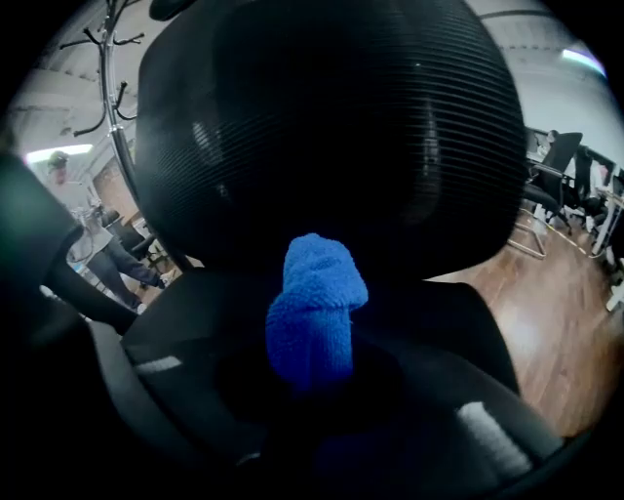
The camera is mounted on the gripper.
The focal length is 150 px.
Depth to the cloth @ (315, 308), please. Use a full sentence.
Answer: The cloth @ (315, 308) is at a depth of 7 cm.
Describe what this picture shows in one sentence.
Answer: A wide-angle view shows a bundled blue cloth on a black office chair, with a coat rack, a person and other furniture in the room behind.
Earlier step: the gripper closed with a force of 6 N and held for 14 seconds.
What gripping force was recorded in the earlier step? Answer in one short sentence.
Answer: The recorded gripping force was 6 N.
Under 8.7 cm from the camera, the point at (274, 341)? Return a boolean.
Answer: True
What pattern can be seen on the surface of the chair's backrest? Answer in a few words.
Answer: Fine horizontal ridges
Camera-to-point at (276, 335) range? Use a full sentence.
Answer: The point at (276, 335) has a depth from the camera of 7 cm.
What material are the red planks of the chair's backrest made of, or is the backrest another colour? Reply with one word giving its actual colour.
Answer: Black
